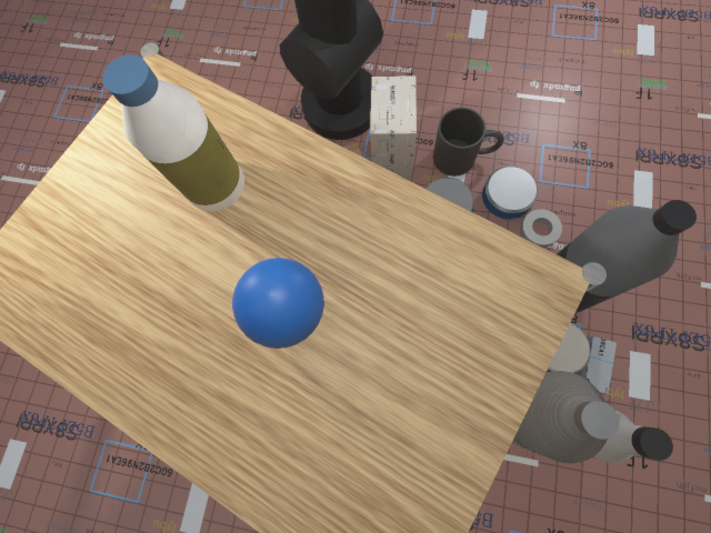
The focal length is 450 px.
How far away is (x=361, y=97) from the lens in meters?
0.787

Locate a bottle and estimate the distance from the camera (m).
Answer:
(630, 247), 0.457 m

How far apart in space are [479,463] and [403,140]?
0.448m

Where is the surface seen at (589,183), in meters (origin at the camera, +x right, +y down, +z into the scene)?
(0.398, -0.141, 0.759)

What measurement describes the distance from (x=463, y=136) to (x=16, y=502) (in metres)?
0.925

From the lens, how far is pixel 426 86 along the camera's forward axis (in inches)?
32.89

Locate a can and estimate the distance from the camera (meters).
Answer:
[510,192], 0.727 meters

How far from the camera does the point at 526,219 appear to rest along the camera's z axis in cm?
72.9

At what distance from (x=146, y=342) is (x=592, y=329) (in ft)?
2.064

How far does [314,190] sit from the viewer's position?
1.390 feet

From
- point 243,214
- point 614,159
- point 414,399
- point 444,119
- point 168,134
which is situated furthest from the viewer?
point 614,159

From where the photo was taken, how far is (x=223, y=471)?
0.360 meters

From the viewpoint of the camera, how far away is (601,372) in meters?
0.595

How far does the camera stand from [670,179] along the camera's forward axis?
29.56 inches

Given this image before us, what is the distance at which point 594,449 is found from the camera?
41.7 cm

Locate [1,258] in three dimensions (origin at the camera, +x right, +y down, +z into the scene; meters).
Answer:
(-0.339, -0.008, 0.427)

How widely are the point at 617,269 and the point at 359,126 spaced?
48.3 centimetres

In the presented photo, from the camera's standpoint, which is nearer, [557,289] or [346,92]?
[557,289]

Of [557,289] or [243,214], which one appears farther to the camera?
[243,214]
